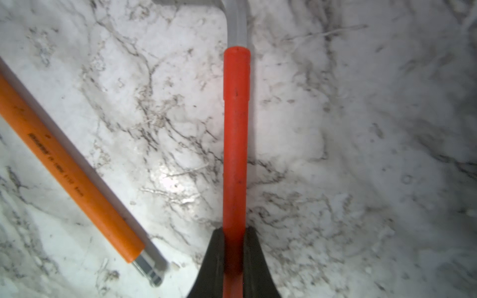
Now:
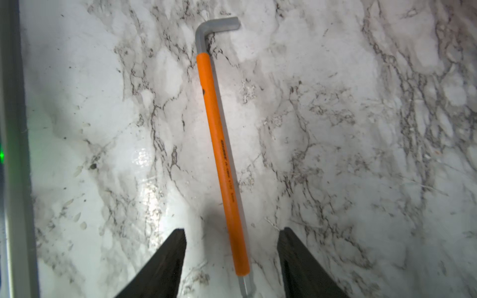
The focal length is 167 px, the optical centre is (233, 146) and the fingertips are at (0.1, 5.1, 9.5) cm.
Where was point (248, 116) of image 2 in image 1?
[60, 80]
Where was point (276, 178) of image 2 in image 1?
[132, 137]
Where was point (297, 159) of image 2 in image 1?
[144, 99]
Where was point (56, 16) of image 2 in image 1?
out of view
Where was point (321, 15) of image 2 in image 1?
out of view
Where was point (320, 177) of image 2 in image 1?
[182, 105]
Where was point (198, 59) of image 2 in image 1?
out of view
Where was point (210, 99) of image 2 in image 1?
out of view
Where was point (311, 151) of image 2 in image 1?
[157, 78]
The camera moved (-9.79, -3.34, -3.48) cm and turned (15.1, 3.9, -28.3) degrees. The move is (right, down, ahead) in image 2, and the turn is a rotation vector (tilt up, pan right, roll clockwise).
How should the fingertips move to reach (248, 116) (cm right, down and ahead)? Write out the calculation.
Match in image 1: (60, 80)
Lens distortion: small
Without the rotation = (60, 80) rotated by (-15.1, -3.9, 28.3) degrees = (99, 53)
Parallax in x = 99 − 248 = -149 px
Pixels from centre = 99 − 233 = -134 px
Depth = (focal length × move right − pixels from centre × move ahead) / parallax = (167 × (-9.79) − (-134) × (-3.48)) / (-149) = (-1634.93 − 466.32) / (-149) = -2101.25 / (-149) = 14.1 cm
Right of the camera ≈ 1.2 cm
Down from the camera ≈ -2.3 cm
Offset = (right, down, depth) − fingertips = (1.2, -2.3, 14.1) − (0.1, 5.1, 9.5) = (1.1, -7.4, 4.6) cm
Between the fingers? no
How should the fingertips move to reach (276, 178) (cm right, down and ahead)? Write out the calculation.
Match in image 1: (132, 137)
Lens distortion: small
Without the rotation = (132, 137) rotated by (-15.1, -3.9, 28.3) degrees = (125, 129)
Parallax in x = 125 − 276 = -151 px
Pixels from centre = 125 − 233 = -108 px
Depth = (focal length × move right − pixels from centre × move ahead) / parallax = (167 × (-9.79) − (-108) × (-3.48)) / (-151) = (-1634.93 − 375.84) / (-151) = -2010.77 / (-151) = 13.3 cm
Right of the camera ≈ 3.4 cm
Down from the camera ≈ 2.4 cm
Offset = (right, down, depth) − fingertips = (3.4, 2.4, 13.3) − (0.1, 5.1, 9.5) = (3.3, -2.7, 3.8) cm
Between the fingers? no
